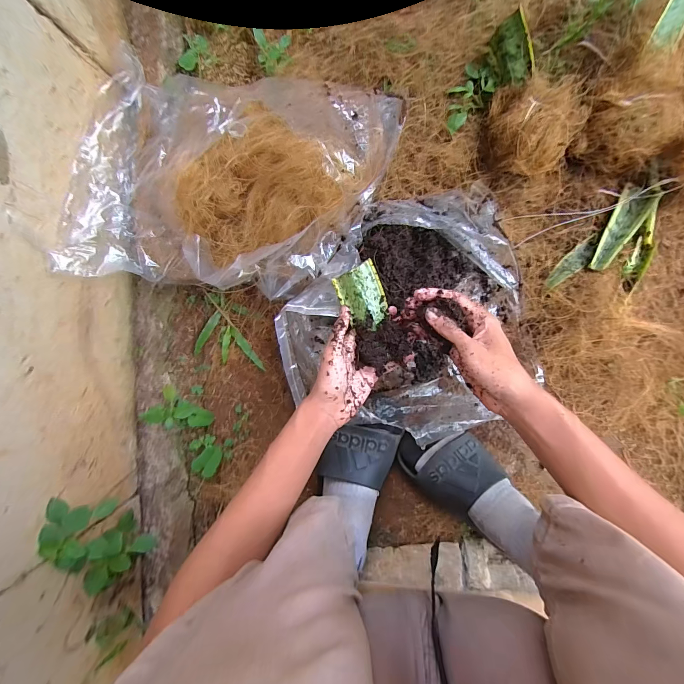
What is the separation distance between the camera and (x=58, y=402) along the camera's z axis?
0.375 m

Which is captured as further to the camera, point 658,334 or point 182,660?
point 658,334

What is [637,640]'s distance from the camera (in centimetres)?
17.3

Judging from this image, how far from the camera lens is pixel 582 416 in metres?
0.505

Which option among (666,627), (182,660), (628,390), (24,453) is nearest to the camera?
(182,660)

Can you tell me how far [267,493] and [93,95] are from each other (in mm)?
524

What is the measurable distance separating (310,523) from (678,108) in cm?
62.4

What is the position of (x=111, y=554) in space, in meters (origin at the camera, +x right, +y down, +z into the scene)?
(-0.300, 0.277, 0.419)

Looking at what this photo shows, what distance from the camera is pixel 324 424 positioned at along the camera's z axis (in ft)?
1.270

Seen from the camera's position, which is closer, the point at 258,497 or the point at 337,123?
the point at 258,497

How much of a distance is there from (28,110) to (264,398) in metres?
0.439

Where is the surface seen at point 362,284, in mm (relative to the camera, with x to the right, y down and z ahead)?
(27, -75, 415)

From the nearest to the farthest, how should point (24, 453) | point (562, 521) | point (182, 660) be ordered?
point (182, 660) < point (562, 521) < point (24, 453)

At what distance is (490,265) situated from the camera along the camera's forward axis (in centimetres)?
46.7

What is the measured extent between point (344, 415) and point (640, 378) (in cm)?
44.6

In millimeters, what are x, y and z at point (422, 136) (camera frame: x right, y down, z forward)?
(118, -302, 472)

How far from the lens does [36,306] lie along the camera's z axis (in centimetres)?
34.3

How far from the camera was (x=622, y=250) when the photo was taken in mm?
456

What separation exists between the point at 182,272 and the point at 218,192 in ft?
0.476

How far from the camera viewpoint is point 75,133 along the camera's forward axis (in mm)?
380

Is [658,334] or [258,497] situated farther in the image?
[658,334]

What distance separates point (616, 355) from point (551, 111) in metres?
0.340

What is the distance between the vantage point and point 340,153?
389 mm
